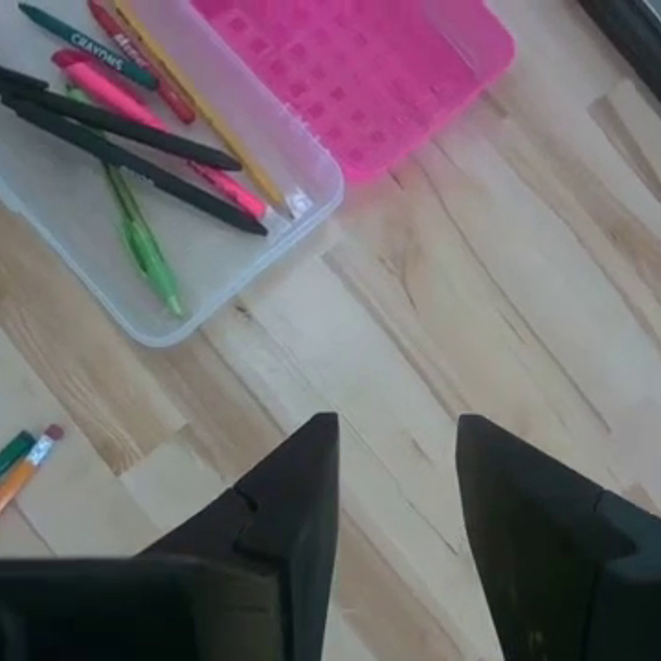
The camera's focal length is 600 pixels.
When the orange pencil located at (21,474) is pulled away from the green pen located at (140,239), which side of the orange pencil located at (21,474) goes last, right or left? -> right
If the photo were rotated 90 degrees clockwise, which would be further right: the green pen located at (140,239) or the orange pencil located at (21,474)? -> the green pen
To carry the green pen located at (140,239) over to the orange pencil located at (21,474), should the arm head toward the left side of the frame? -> yes
